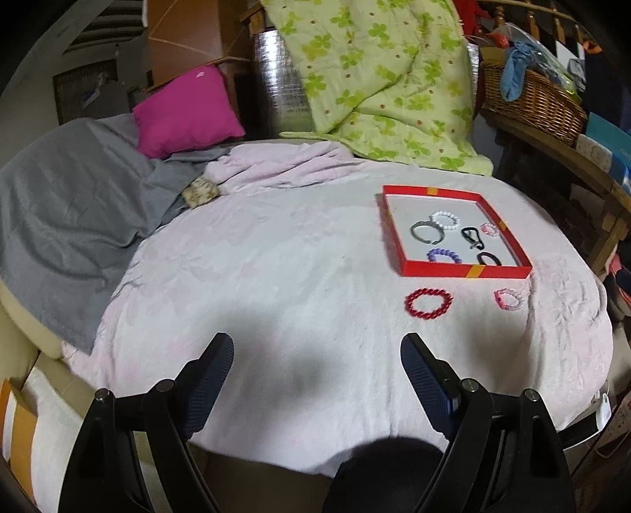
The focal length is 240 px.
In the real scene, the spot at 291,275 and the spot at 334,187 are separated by three hundred twenty-six millimetres, point to point.
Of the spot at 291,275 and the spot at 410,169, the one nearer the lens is the spot at 291,275.
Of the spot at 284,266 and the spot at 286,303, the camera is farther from the spot at 284,266.
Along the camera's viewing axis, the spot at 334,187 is five hundred ninety-seven millimetres out.
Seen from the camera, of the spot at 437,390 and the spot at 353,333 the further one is the spot at 353,333.
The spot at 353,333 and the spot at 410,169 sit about six hundred sixteen millimetres from each other.
